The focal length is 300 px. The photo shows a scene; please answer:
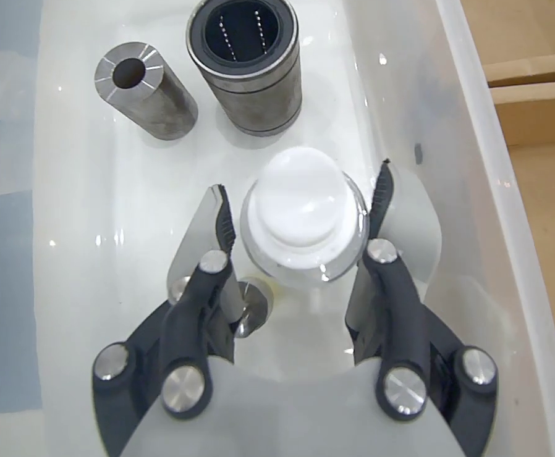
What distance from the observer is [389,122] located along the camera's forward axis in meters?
0.161

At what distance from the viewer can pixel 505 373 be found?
0.089 metres

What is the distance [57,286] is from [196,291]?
0.404 ft

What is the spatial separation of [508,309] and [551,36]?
0.727 feet

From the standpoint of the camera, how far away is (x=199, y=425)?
60mm

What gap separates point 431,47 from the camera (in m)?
0.097

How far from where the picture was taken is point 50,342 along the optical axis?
0.517ft

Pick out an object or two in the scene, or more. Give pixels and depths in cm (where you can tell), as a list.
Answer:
- dark ringed linear bearing [247,56]
- smaller steel sleeve [146,92]: 14.9 cm
- bin [466,131]: 8.7 cm

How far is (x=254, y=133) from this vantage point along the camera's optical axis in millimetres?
186

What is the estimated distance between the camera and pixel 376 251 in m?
0.087

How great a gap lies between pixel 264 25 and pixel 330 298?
0.155 meters

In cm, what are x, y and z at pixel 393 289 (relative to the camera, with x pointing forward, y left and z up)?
(7.8, -3.0, -1.6)

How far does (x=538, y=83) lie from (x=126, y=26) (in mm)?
268

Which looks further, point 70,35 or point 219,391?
point 70,35

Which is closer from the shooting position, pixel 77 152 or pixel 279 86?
pixel 279 86

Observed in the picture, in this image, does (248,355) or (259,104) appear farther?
(248,355)

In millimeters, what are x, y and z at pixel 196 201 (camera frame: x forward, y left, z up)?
(194, 52, 18)

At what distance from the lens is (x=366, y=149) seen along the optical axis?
18.3 cm
